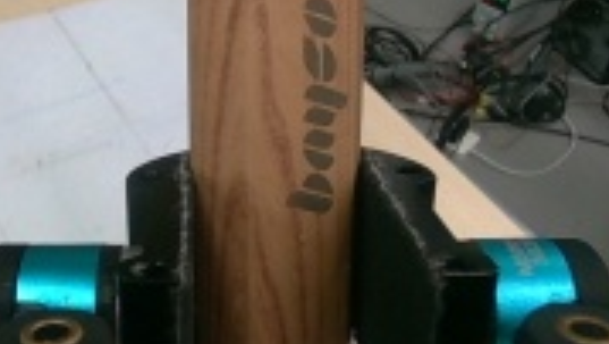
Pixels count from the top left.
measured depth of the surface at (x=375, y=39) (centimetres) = 174.5
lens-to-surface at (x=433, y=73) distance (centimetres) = 166.4
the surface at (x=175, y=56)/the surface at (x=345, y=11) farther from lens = surface at (x=175, y=56)
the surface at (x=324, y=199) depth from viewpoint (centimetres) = 9.6
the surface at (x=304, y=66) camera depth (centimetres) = 9.4
